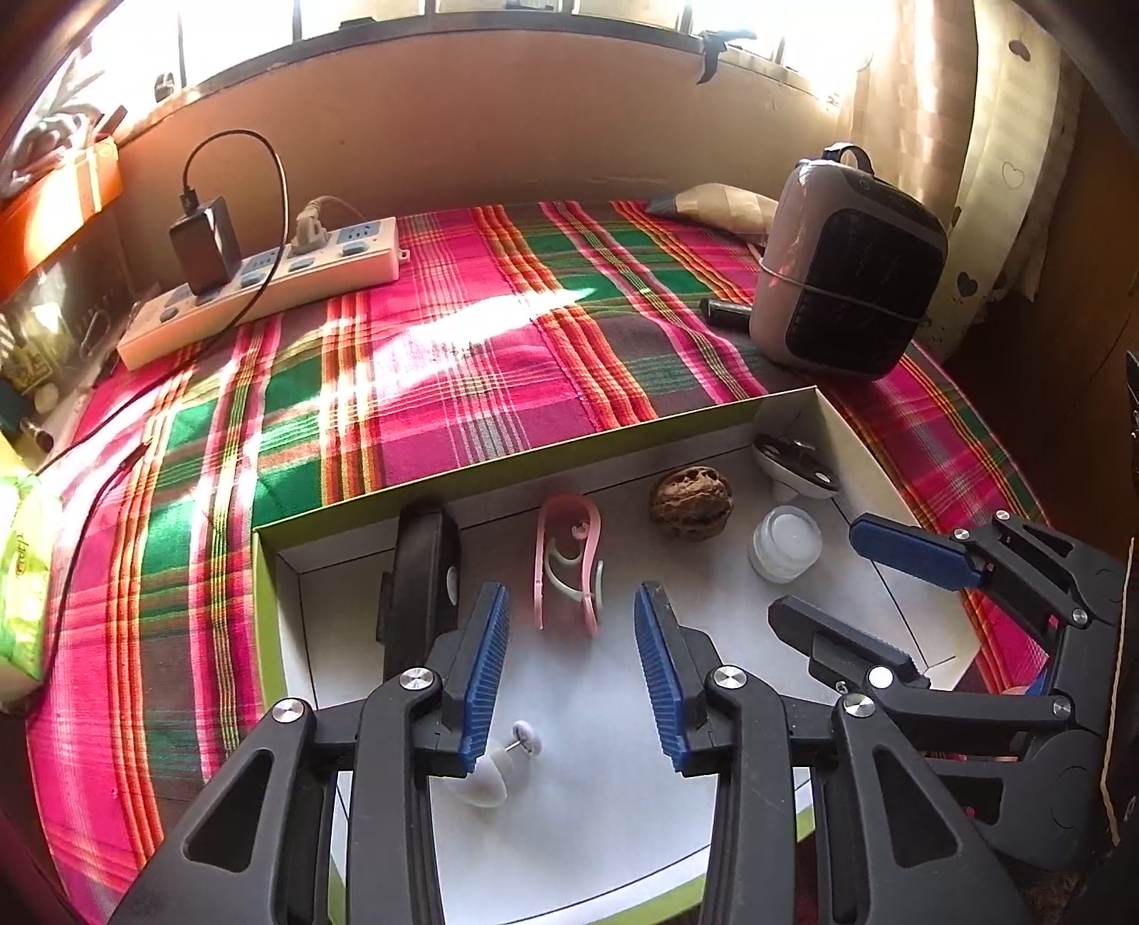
If the grey heater at (848, 264) and the black bar at (421, 577) were packed into a tray keeping their left-to-right order from the photo, which end would the black bar at (421, 577) go in, left or right?
left
Would the black bar at (421, 577) take up less of the picture if it were relocated to the black charger at (264, 285)'s position?
yes
With columns numbered from the right edge, is the column shift that would bring the black-and-white round gadget at (794, 463) to the centre negative or positive?
positive
If the brown walnut at (691, 504) and the black bar at (421, 577) traded places, would the brown walnut at (691, 504) end up to the left or right of the black bar at (421, 577)?
left
If x-coordinates increased from the right edge toward the left edge, would the grey heater at (848, 264) have a higher x-coordinate than the black charger at (264, 285)?
no
Suppose a person claims the black charger at (264, 285) is closer to the lens than the black bar at (421, 577). Is that person right or wrong?
wrong
